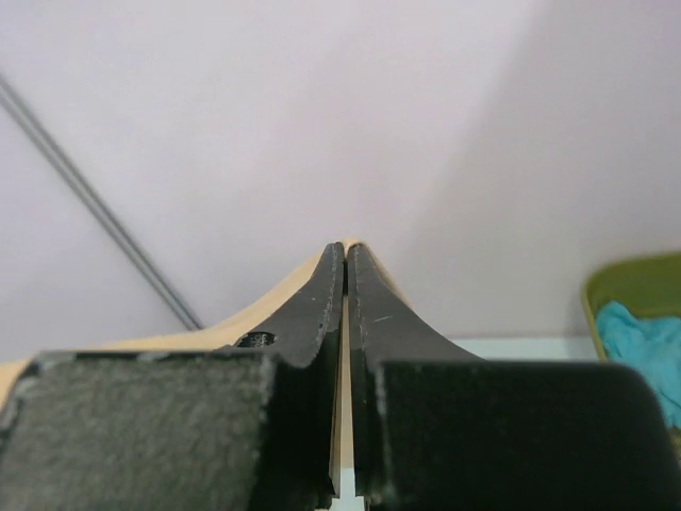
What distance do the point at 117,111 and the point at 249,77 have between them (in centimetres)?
25.7

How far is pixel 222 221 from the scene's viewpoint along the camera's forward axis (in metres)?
0.764

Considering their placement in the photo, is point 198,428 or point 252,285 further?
point 252,285

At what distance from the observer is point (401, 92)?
55.9 centimetres

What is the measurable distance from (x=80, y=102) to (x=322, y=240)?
18.53 inches

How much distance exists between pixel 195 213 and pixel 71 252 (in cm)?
34.2

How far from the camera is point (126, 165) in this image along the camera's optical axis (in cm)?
74.6

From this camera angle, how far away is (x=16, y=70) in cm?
68.9

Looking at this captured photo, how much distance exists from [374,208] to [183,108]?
0.339m

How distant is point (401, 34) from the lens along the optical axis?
51.6 cm

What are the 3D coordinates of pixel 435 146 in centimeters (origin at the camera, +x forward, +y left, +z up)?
(59.2, -12.9, 15.9)

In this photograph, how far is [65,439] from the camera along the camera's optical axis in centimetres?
3.5

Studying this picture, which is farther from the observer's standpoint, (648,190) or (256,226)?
(256,226)

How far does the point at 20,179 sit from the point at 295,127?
611 mm

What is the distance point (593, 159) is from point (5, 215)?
101.9cm

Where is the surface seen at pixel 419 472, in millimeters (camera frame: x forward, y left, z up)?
(34, -6, -18)

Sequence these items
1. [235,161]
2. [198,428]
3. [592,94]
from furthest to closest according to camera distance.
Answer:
[235,161]
[592,94]
[198,428]

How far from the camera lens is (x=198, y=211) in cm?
76.4

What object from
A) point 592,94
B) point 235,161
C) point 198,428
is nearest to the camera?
point 198,428

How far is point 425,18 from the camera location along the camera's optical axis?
0.499m

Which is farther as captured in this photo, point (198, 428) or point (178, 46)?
point (178, 46)

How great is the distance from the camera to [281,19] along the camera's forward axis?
53.8cm

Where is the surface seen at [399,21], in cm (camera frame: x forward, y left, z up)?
(50.7, -6.6, 29.0)
